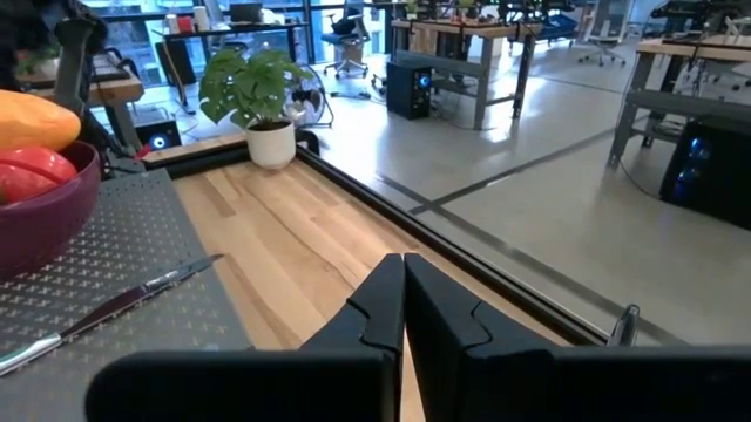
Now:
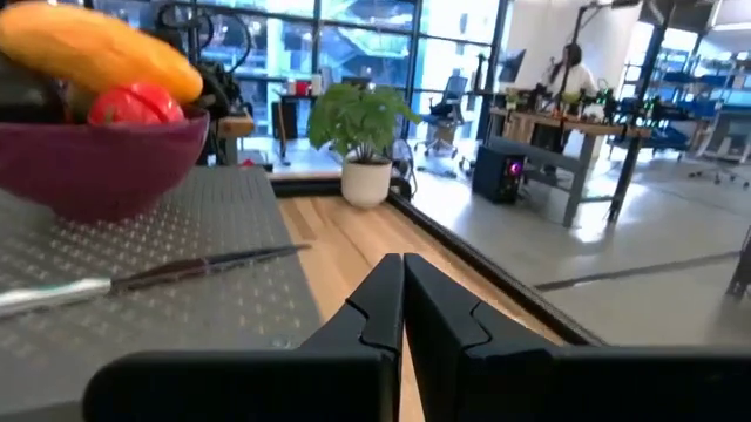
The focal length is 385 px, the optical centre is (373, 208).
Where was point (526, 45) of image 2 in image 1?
out of view
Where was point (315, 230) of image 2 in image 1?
[232, 204]
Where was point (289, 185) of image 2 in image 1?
[197, 159]
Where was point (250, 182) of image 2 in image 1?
[153, 186]
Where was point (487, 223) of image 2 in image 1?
[405, 140]
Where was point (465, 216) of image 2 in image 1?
[384, 137]
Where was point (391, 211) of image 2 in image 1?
[302, 168]
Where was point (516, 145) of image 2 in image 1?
[423, 58]
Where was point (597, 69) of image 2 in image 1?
out of view
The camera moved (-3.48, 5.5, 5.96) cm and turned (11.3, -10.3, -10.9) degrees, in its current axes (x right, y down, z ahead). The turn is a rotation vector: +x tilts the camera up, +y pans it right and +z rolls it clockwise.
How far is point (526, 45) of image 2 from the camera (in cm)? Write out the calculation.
Same point in image 1: out of view, so can't triangulate
Estimated depth ≈ 403.9 cm
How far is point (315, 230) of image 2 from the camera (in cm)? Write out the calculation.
Same point in image 1: (232, 204)
Lens distortion: small
Corrected for the turn = (232, 204) rotated by (-11.3, 10.3, 10.9) degrees = (301, 259)
Disparity in y = 259 − 230 = 29 px
Pixels from centre = 259 − 208 = 51 px
Depth = (focal length × move down − pixels from centre × move ahead) ÷ disparity = (385 × 5.5 − 51 × 5.96) ÷ 29 = (2117.5 − 303.96) ÷ 29 = 1813.54 ÷ 29 = 62.5 cm
